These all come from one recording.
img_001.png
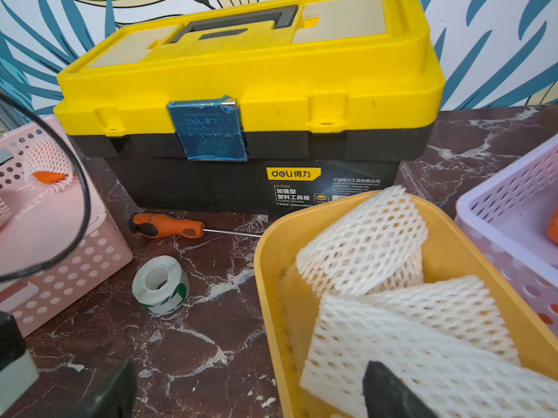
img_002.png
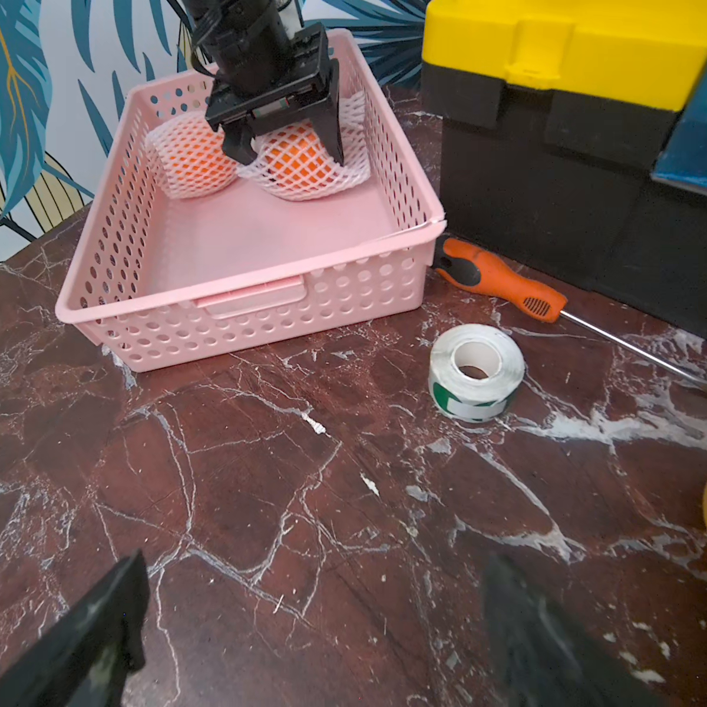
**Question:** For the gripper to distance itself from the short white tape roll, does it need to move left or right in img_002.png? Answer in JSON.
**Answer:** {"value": "left"}

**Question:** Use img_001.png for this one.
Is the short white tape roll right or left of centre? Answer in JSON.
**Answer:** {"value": "left"}

